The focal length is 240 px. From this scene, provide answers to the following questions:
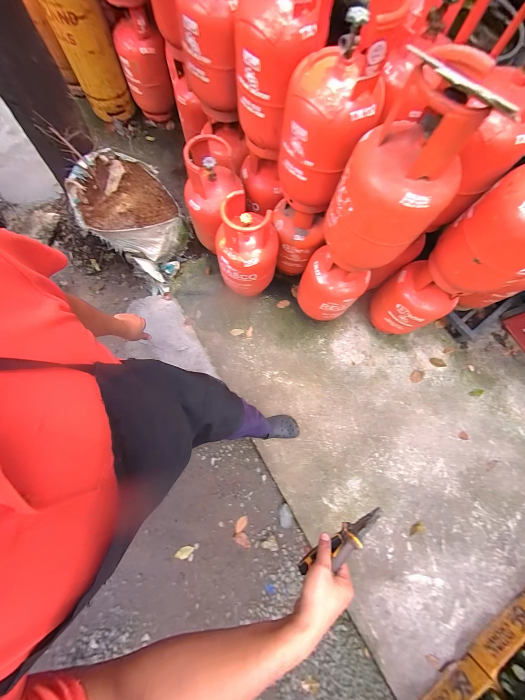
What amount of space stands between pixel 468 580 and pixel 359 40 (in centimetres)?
206.8

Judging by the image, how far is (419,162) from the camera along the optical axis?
0.58m

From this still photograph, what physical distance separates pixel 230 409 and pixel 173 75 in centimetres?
177.6

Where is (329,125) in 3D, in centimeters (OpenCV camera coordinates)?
(19.4, -65.3, 70.9)

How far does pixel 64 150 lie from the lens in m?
0.96

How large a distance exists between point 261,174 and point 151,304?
893 millimetres

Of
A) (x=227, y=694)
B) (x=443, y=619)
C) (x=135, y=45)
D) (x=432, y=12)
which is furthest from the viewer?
(x=135, y=45)

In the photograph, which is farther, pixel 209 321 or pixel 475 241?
pixel 209 321

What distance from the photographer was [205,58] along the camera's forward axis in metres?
0.89

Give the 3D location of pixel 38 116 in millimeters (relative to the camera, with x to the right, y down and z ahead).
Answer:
(-829, -865, 905)

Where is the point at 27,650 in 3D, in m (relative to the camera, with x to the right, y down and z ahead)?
(-0.167, 0.214, 0.173)

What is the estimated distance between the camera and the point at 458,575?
1.15 meters

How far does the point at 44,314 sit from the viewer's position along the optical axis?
20.8cm

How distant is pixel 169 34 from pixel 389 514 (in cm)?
242.8

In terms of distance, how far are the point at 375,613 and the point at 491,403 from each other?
3.945 ft

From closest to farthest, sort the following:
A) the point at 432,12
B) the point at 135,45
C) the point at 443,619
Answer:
the point at 432,12
the point at 443,619
the point at 135,45

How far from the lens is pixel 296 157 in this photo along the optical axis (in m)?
0.82

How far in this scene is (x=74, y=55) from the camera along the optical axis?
1265 millimetres

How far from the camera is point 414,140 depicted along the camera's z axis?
0.61 meters

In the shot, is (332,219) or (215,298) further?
(215,298)

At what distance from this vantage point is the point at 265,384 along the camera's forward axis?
136.5cm

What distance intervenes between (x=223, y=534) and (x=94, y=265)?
64.02 inches

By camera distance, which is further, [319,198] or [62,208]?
[62,208]
